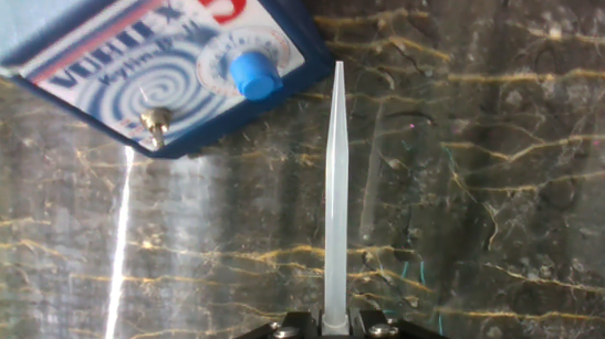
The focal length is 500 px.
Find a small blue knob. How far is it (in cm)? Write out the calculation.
Position in the image: (252, 69)
Opposite edges: (244, 53), (266, 96)
Size in the image = sqrt((266 - 244)^2 + (96 - 53)^2) = 48 px
Real size: about 2.4 cm
Distance from the camera = focal length * real size / size in the image = 500 * 2.4 / 48 = 25.0 cm
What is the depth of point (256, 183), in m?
0.335
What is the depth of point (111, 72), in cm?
23.2
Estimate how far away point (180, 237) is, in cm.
34.7
